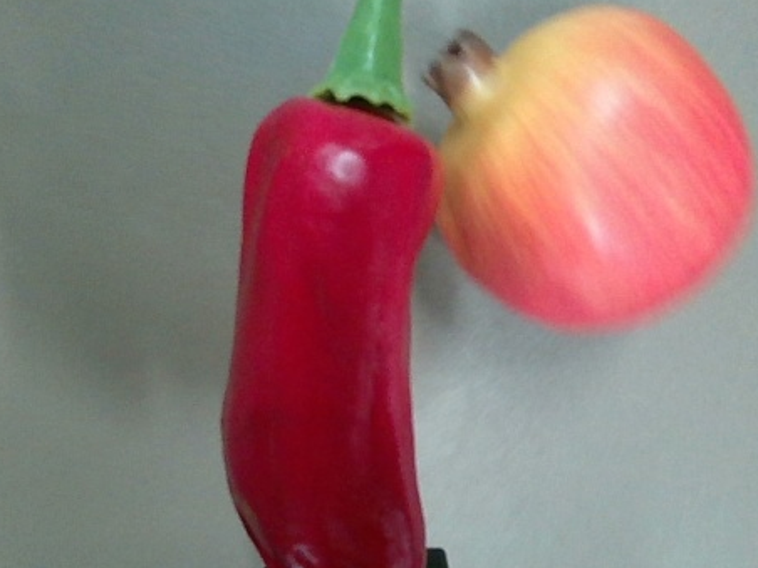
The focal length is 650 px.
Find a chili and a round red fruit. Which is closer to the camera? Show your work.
Chili: pixel (327, 406), depth ≈ 10.3 cm
Round red fruit: pixel (596, 166), depth ≈ 13.5 cm
Compare the depths: 10.3 < 13.5
Answer: chili
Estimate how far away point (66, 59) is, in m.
0.182
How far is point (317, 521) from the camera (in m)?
0.111
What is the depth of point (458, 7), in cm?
18.7
